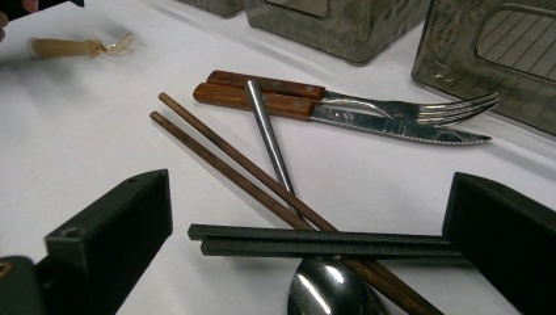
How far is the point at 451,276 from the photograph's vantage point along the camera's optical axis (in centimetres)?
12.4

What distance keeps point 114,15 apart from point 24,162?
26.6cm

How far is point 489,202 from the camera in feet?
0.24

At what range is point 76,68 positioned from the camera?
302 millimetres

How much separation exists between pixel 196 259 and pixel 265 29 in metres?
0.24

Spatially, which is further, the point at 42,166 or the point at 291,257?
the point at 42,166

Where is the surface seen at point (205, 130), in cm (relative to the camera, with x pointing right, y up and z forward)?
(-5.0, 1.9, 19.7)

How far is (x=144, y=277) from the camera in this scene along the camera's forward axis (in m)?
0.14

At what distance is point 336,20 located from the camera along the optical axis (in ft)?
0.72

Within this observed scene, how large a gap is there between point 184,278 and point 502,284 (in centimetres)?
12.6

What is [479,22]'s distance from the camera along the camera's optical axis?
0.15 meters

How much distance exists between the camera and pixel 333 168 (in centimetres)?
17.0

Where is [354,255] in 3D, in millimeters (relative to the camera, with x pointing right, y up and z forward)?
(34, -43, 125)

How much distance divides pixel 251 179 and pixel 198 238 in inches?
2.09

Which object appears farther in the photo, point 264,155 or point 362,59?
point 362,59

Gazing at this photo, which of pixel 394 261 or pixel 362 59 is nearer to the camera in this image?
pixel 394 261

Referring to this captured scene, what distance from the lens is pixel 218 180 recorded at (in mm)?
177
